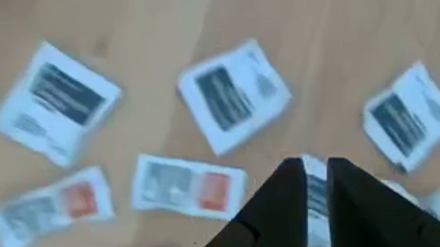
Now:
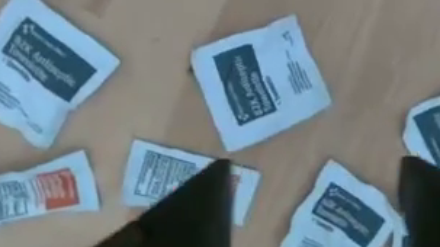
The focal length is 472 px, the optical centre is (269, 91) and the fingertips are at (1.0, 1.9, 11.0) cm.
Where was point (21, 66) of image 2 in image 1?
[46, 102]
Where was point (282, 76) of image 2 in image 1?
[252, 87]
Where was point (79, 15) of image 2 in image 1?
[88, 59]
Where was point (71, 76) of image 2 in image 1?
[85, 105]
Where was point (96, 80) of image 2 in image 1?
[104, 107]
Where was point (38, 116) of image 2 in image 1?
[61, 141]
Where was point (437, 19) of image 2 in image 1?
[372, 28]
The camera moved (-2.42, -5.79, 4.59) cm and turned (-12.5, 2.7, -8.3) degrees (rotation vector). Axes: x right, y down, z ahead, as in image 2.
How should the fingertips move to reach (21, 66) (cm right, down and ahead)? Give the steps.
Same point in image 1: (46, 102)
Lens distortion: small
Corrected for the turn = (46, 102) rotated by (12.5, -2.7, 8.3) degrees = (20, -39)
Shift in y = -39 - 66 = -105 px
Pixels from centre = -39 - 91 = -130 px
Depth = (focal length × move down - pixels from centre × move ahead) / shift = (472 × (-5.79) - (-130) × 4.59) / (-105) = (-2732.88 - (-596.7)) / (-105) = -2136.18 / (-105) = 20.3 cm
Right of the camera = (x - centre x) × depth / focal length = (21 - 269) × 20.3 / 472 = -10.7 cm
Down from the camera = (y - centre y) × depth / focal length = (66 - 91) × 20.3 / 472 = -1.1 cm
Offset = (right, down, depth) - fingertips = (-10.7, -1.1, 20.3) - (1.0, 1.9, 11.0) = (-11.7, -3.0, 9.3) cm
Is that point where the fingertips would close? no
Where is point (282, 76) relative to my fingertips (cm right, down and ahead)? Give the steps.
Same point in image 1: (252, 87)
Lens distortion: small
Corrected for the turn = (252, 87) rotated by (12.5, -2.7, 8.3) degrees = (237, -22)
Shift in y = -22 - 76 = -98 px
Pixels from centre = -22 - 91 = -113 px
Depth = (focal length × move down - pixels from centre × move ahead) / shift = (472 × (-5.79) - (-113) × 4.59) / (-98) = (-2732.88 - (-518.67)) / (-98) = -2214.21 / (-98) = 22.6 cm
Right of the camera = (x - centre x) × depth / focal length = (282 - 269) × 22.6 / 472 = 0.6 cm
Down from the camera = (y - centre y) × depth / focal length = (76 - 91) × 22.6 / 472 = -0.7 cm
Offset = (right, down, depth) - fingertips = (0.6, -0.7, 22.6) - (1.0, 1.9, 11.0) = (-0.4, -2.6, 11.6) cm
Is that point where the fingertips would close? no
